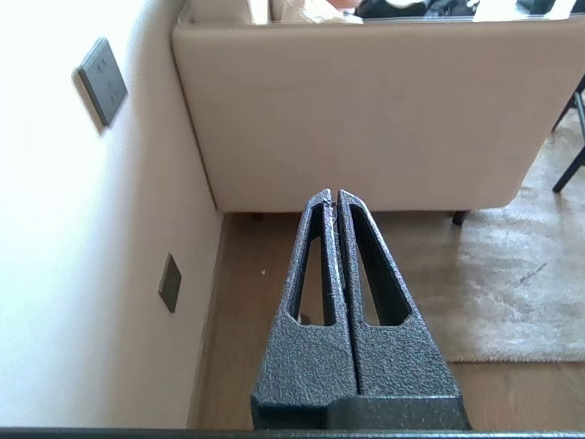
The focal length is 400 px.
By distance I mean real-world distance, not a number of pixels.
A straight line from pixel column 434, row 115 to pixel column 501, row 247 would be 55.7 centimetres long.
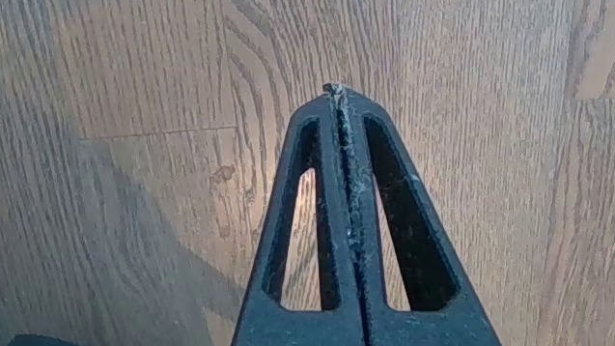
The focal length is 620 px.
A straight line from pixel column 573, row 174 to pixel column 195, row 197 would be 29.9 centimetres long.
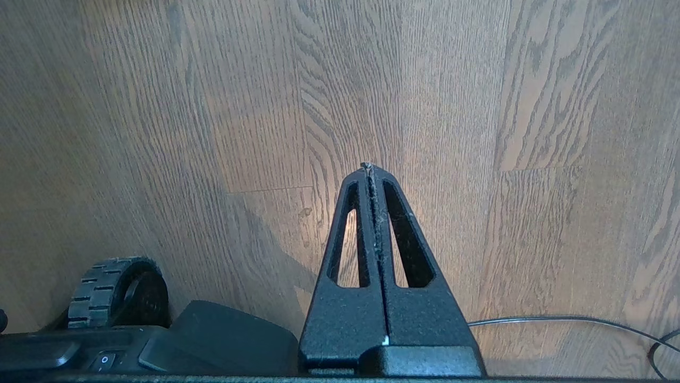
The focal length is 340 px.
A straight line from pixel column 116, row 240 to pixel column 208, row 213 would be 15.6 centimetres long.
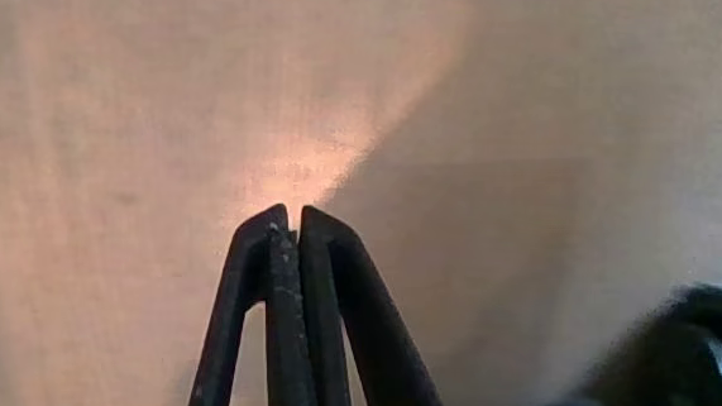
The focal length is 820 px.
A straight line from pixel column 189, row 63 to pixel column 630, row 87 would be 24.9 centimetres long.
